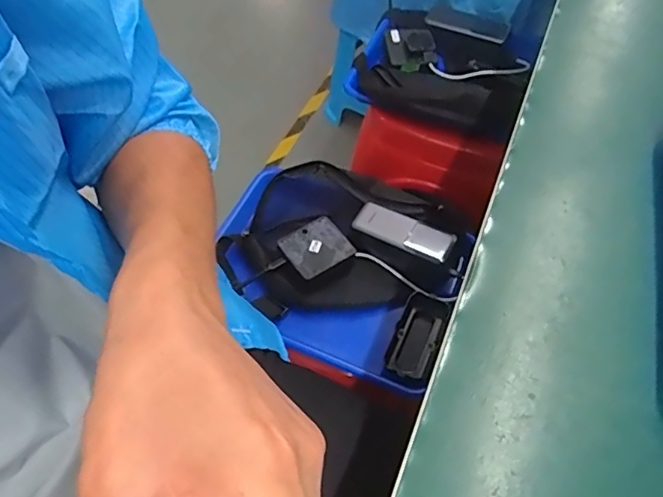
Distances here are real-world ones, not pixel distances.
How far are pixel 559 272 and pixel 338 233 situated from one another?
1.302 feet

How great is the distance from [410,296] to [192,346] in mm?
500

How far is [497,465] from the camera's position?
25.3 cm

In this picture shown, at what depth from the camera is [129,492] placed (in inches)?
6.59

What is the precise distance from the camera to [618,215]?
347 millimetres

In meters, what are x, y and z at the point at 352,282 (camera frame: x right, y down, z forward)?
(0.026, 0.043, 0.685)

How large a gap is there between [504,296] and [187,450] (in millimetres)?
200

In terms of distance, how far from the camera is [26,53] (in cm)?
25.2

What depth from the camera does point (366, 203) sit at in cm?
72.2

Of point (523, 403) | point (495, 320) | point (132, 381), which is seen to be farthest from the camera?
point (495, 320)

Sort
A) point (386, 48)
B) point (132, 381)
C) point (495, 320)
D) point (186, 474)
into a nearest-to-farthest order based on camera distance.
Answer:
point (186, 474) → point (132, 381) → point (495, 320) → point (386, 48)

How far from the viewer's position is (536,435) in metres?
0.261

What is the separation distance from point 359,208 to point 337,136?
0.819 m

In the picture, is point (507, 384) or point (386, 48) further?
point (386, 48)

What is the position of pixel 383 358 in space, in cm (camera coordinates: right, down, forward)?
(5.9, 12.6, 62.3)

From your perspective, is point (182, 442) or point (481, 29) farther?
point (481, 29)

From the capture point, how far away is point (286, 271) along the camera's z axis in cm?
66.3

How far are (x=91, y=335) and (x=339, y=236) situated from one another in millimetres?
371

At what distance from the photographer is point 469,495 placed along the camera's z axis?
0.806 ft

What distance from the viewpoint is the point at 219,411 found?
176 millimetres

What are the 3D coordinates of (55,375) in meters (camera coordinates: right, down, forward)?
(-0.183, 0.084, 0.353)

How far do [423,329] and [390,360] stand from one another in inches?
2.60

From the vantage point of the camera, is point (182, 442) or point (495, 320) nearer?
point (182, 442)
